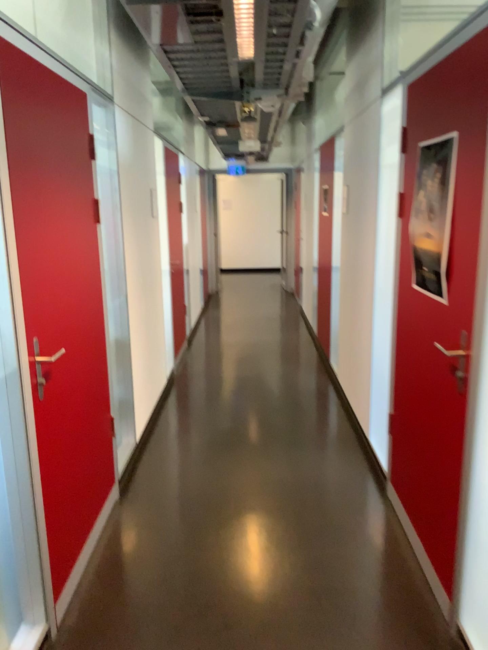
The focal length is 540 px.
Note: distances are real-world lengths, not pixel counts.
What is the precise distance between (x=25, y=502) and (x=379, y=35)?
9.84ft

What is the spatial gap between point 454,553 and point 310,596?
24.9 inches

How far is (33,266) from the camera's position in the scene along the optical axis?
73.9 inches

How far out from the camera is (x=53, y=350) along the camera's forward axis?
2.10 m

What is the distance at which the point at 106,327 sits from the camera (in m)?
3.07

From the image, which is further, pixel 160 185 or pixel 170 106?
pixel 170 106

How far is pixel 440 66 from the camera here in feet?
6.59

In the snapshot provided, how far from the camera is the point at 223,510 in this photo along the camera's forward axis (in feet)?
9.18

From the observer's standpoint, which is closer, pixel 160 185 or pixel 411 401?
pixel 411 401

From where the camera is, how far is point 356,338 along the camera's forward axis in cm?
389

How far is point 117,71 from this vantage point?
330cm

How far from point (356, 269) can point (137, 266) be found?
5.10 feet

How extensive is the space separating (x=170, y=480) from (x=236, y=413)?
40.8 inches

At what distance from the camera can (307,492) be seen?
2.96m

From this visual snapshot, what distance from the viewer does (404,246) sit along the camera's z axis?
2342 mm

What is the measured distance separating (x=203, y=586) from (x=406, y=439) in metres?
1.10

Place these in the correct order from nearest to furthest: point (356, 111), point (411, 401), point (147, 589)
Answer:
point (147, 589) < point (411, 401) < point (356, 111)

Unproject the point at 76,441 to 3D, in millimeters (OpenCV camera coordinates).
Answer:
(-730, 543, 2359)

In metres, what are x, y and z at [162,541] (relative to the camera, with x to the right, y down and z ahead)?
(-0.38, 1.06, 2.55)

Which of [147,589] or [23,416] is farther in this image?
[147,589]

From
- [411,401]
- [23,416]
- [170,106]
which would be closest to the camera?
[23,416]

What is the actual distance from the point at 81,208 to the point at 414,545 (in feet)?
6.84

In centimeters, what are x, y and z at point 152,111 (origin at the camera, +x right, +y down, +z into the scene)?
(-70, -159, 414)
